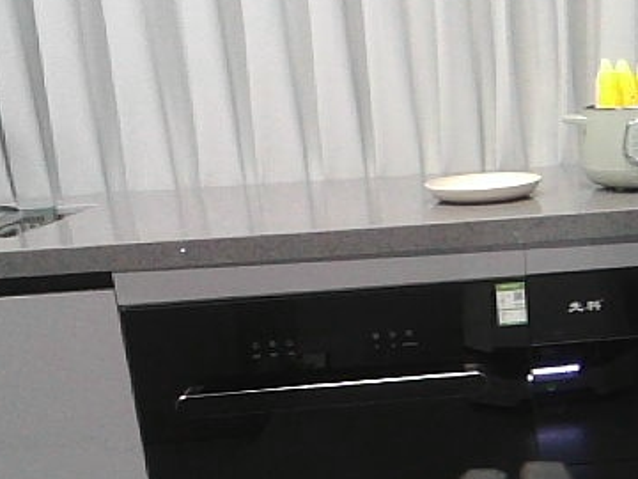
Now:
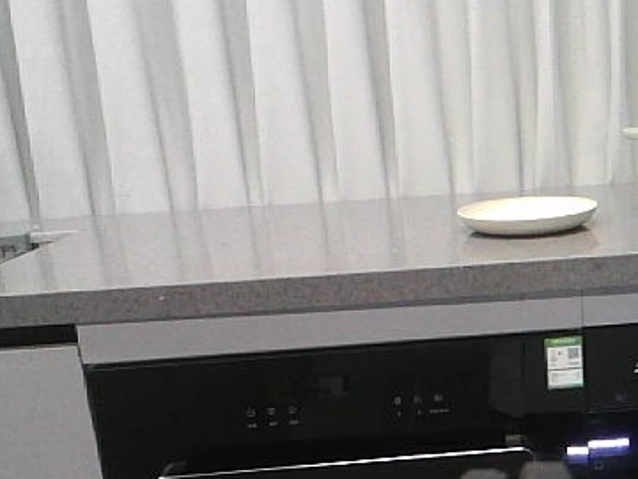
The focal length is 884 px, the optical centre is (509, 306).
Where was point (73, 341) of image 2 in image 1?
[110, 286]
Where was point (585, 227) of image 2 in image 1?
[530, 196]
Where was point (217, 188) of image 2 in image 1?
[216, 170]
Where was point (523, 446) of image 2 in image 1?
[479, 371]
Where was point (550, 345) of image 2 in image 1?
[499, 289]
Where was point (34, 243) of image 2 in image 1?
[60, 215]
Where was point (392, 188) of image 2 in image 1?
[370, 169]
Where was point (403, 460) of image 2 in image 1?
[379, 382]
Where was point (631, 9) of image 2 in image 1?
[576, 14]
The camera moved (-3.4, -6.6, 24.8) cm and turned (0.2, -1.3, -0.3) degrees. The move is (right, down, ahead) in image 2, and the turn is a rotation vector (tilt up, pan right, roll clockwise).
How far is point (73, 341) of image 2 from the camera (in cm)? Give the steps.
Match in image 1: (110, 286)
Lens distortion: small
Corrected for the turn = (110, 286) rotated by (-0.2, 1.3, 0.3) degrees = (134, 287)
Shift in x = 134 − 73 = 61 px
Pixels from centre = 134 − 509 = -375 px
Depth = (focal length × move right − pixels from centre × move ahead) / shift = (884 × (-3.4) − (-375) × 24.8) / 61 = (-3005.6 − (-9300)) / 61 = 6294.4 / 61 = 103.2 cm
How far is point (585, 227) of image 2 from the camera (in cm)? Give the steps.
Match in image 1: (530, 196)
Lens distortion: small
Corrected for the turn = (530, 196) rotated by (-0.2, 1.3, 0.3) degrees = (551, 199)
Shift in x = 551 − 585 = -34 px
Pixels from centre = 551 − 509 = 42 px
Depth = (focal length × move right − pixels from centre × move ahead) / shift = (884 × (-3.4) − 42 × 24.8) / (-34) = (-3005.6 − 1041.6) / (-34) = -4047.2 / (-34) = 119.0 cm
